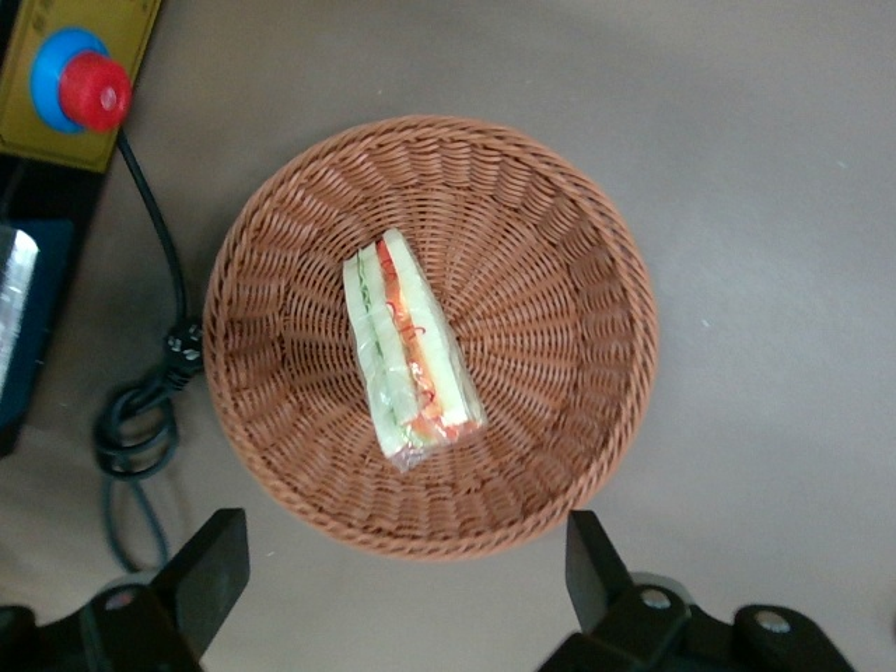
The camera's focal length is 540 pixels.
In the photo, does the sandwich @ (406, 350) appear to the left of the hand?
yep
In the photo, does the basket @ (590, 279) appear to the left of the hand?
nope
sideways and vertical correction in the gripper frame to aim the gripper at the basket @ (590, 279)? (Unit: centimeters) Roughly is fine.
The gripper should go 11 centimeters to the right and 6 centimeters up.
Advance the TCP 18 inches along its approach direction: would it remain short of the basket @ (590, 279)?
nope
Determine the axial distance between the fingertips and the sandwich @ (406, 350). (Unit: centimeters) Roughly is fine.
About 15 centimeters along the axis.
